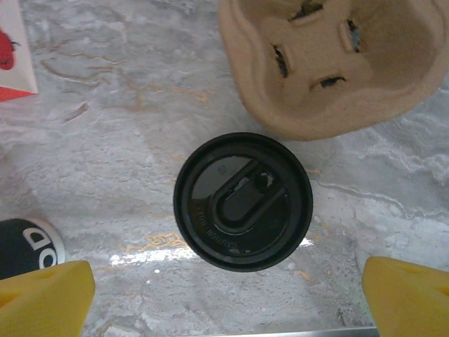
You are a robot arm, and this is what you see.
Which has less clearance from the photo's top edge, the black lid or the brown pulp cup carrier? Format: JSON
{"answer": "the brown pulp cup carrier"}
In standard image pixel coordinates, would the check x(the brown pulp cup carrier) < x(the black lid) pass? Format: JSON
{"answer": "no"}
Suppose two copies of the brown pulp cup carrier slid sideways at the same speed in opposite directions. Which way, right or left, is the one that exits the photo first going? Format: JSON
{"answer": "right"}
